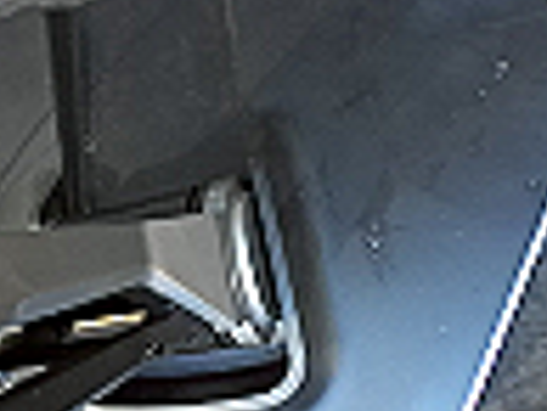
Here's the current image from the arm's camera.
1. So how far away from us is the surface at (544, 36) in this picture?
about 0.393 meters
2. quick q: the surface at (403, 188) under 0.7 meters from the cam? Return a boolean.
true
